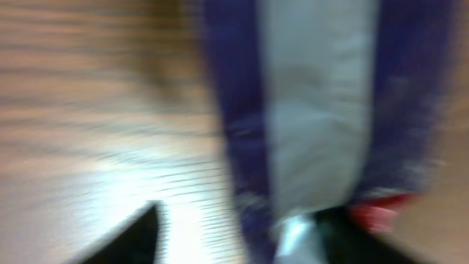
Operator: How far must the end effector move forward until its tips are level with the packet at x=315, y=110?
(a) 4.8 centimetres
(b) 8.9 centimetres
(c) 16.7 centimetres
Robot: (b) 8.9 centimetres
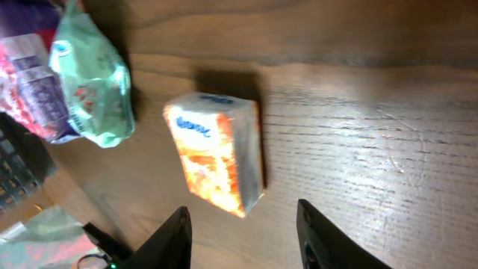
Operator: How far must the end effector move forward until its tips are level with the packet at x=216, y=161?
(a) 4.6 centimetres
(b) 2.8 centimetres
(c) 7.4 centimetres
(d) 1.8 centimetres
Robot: (a) 4.6 centimetres
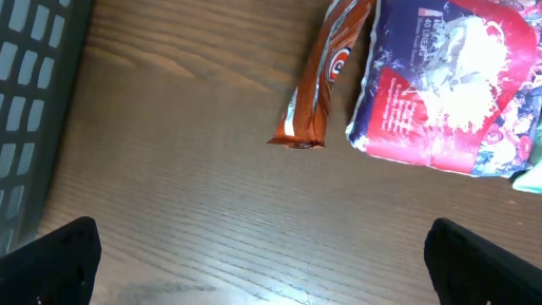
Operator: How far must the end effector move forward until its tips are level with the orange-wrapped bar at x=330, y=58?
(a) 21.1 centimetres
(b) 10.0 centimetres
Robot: (a) 21.1 centimetres
